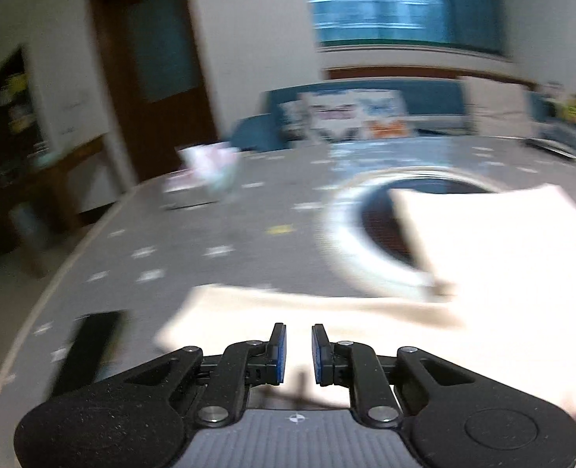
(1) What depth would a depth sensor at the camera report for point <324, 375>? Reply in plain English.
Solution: The picture puts point <324, 375> at a depth of 9.3 centimetres.
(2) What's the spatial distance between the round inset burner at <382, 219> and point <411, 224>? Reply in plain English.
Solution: From the round inset burner at <382, 219> to point <411, 224> it is 4.5 centimetres.
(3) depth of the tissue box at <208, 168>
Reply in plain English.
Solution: From the look of it, the tissue box at <208, 168> is 45.7 centimetres from the camera.
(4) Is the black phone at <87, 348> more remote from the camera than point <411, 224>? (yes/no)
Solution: no
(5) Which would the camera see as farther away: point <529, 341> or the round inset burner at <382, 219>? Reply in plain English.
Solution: Of point <529, 341> and the round inset burner at <382, 219>, the camera is farther from the round inset burner at <382, 219>.
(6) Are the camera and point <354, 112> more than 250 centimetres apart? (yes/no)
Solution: no
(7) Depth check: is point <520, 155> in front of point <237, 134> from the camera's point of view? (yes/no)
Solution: yes
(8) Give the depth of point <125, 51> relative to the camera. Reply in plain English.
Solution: From the lens, point <125, 51> is about 184.3 centimetres away.
